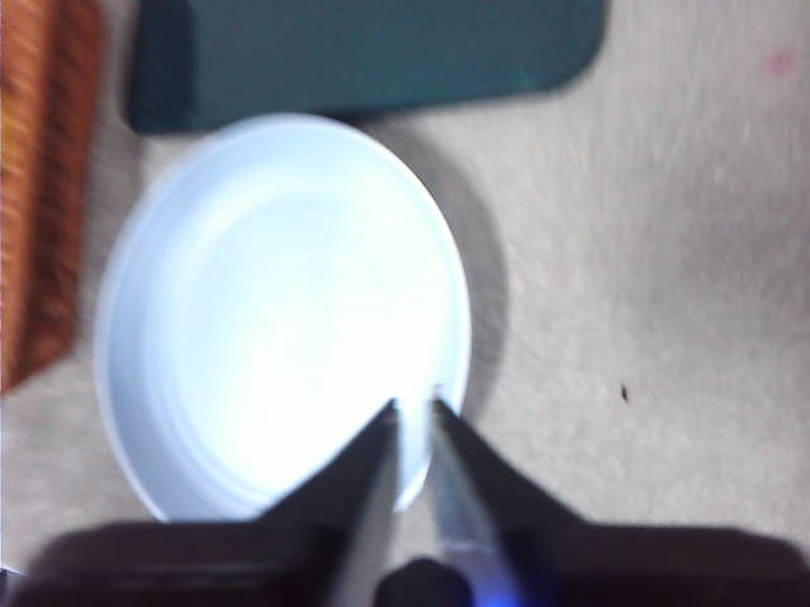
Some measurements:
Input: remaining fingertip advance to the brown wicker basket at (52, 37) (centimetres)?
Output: 22.3 centimetres forward.
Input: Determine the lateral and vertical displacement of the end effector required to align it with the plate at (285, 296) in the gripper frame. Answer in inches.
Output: The gripper should go 2.5 inches left and 1.0 inches down.
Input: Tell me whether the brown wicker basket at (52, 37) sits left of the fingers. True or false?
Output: True.
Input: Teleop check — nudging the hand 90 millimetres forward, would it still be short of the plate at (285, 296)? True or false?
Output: True.
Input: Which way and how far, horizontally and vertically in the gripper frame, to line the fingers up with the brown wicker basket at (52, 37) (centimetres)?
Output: You'd move 19.0 centimetres left and 9.3 centimetres up.
